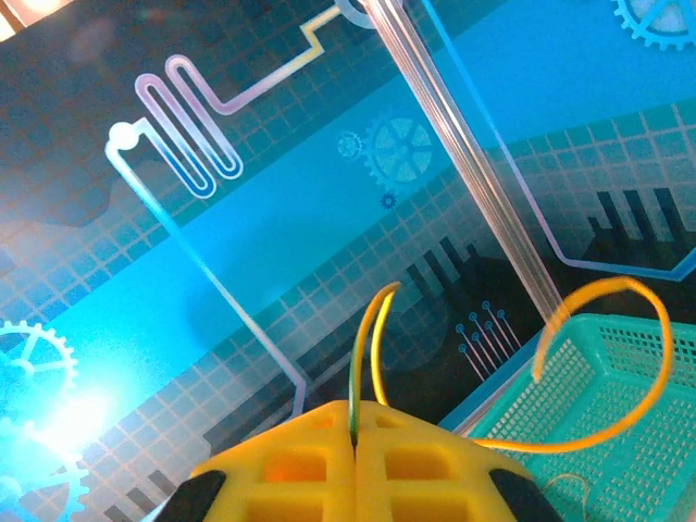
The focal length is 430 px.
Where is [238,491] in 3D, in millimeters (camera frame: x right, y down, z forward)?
(-16, 32, 59)

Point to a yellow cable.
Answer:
(666,364)

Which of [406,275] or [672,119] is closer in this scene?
[672,119]

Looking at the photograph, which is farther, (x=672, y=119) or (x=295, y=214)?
(x=295, y=214)

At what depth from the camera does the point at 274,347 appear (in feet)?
2.455

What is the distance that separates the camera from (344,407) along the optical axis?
0.283ft

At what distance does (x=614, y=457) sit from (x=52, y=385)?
83.6 centimetres

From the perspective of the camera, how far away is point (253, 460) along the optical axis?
67mm

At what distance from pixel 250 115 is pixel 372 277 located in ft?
1.145

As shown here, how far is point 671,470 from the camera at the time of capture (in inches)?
20.97

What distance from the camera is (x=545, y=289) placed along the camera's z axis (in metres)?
0.879

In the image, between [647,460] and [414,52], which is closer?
[647,460]

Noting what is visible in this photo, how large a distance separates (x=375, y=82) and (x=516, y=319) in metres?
0.553

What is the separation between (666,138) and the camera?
1.614 ft

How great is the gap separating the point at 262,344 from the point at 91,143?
1.347 feet

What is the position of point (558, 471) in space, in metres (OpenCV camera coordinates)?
(0.305, 0.301, 0.617)

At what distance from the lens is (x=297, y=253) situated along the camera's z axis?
0.741m

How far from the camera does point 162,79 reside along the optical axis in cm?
64.5
